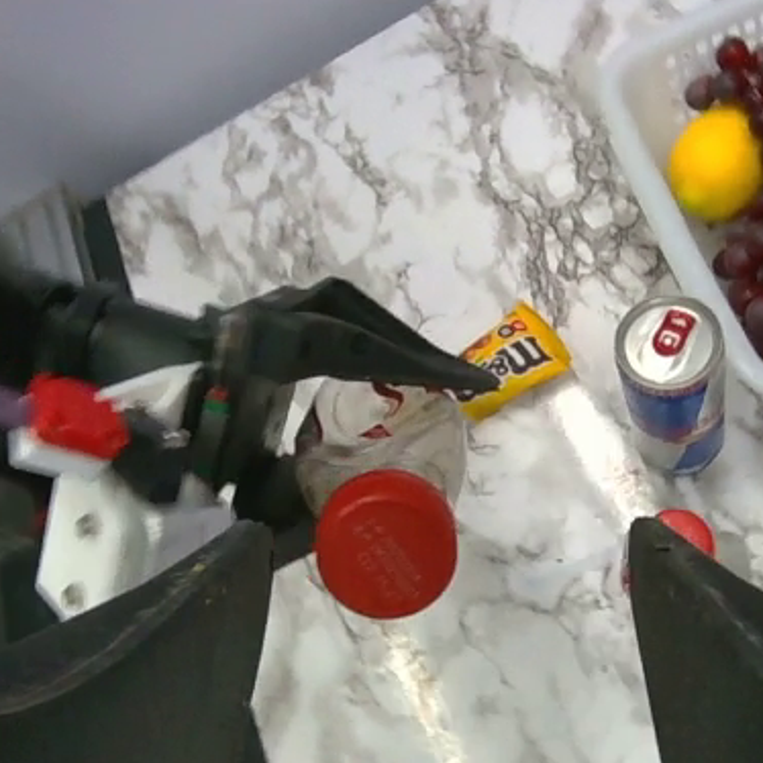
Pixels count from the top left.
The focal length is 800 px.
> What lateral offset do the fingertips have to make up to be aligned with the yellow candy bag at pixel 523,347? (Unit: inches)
About 1.4 inches right.
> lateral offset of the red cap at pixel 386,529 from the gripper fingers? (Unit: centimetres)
1.9 centimetres left.
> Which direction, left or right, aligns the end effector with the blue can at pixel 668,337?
Looks like right.
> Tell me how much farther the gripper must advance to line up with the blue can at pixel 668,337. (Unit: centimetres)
The blue can at pixel 668,337 is 20.1 centimetres ahead.
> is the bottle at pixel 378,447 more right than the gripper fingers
no
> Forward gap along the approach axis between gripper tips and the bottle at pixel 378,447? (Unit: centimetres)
About 10.1 centimetres.
